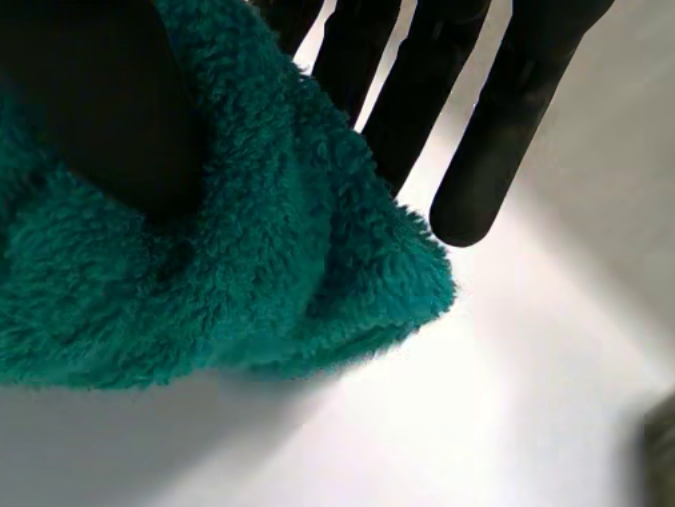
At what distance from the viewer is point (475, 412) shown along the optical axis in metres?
0.260

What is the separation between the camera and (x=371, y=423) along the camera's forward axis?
21.5 centimetres

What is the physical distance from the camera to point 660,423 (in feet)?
1.208

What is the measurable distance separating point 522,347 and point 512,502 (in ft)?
0.346

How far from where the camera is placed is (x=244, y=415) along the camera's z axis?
0.181m

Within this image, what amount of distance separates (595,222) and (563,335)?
26.8 centimetres

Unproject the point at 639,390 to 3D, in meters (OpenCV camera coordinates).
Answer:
(0.211, 0.095, 0.388)

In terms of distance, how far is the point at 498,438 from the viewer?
25.9 centimetres

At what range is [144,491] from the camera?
149 mm

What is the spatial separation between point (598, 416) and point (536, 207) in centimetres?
22.4

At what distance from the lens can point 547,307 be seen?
38.0 centimetres

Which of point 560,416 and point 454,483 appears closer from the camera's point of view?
point 454,483

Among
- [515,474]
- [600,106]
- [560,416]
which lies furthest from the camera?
[600,106]

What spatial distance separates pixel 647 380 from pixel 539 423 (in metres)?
0.170

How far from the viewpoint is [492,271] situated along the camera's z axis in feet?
1.185

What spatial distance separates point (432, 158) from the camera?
1.393 ft

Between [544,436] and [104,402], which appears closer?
[104,402]

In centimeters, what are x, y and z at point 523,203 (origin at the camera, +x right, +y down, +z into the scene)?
(16.6, -4.5, 48.1)

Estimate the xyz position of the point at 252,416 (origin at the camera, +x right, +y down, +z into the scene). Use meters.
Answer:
(-0.029, 0.056, 0.183)

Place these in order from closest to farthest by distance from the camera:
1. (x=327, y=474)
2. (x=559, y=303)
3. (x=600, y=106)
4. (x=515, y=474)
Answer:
(x=327, y=474), (x=515, y=474), (x=559, y=303), (x=600, y=106)

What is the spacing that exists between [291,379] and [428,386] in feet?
0.260

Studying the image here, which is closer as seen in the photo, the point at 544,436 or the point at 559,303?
the point at 544,436

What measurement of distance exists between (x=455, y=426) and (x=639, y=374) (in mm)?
231
